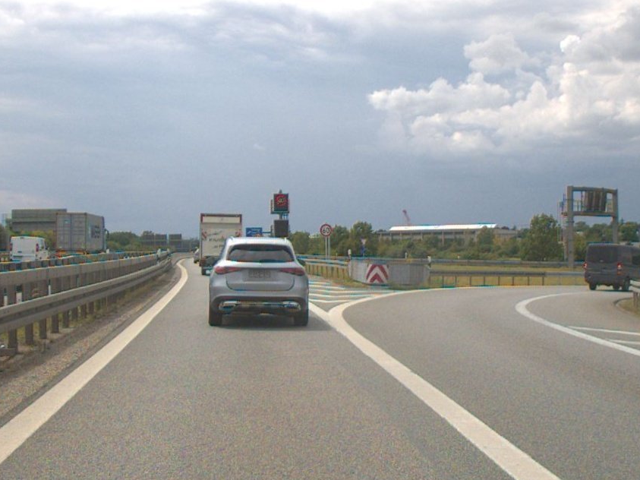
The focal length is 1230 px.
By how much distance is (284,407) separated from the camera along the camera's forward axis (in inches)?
452

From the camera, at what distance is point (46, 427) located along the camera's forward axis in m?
10.2

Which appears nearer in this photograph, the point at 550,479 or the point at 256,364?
the point at 550,479

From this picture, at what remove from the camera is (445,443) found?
31.1ft

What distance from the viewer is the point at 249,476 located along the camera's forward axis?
26.6 feet

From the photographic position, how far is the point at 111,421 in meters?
10.5

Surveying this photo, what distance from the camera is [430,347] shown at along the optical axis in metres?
18.3

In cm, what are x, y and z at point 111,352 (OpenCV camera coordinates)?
(-293, 151, 1711)

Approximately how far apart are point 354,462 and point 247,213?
55032 millimetres

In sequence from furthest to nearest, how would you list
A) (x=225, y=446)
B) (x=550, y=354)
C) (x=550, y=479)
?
(x=550, y=354) → (x=225, y=446) → (x=550, y=479)

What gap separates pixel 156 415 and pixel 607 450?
3927 millimetres

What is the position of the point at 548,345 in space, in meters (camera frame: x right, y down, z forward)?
(3.54, 1.56, 19.12)

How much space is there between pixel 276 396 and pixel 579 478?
183 inches

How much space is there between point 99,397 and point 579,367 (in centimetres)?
645

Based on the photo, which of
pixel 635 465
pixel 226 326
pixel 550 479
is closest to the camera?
pixel 550 479

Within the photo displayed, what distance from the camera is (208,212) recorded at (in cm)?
6356

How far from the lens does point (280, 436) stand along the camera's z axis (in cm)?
980

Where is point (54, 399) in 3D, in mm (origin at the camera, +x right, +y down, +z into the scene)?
(-2602, 1493, 11927)

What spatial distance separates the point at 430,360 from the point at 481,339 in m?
3.82

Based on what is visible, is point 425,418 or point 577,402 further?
point 577,402

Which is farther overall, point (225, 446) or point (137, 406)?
point (137, 406)

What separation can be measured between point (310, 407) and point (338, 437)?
1936 mm

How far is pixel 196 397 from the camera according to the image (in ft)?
40.3
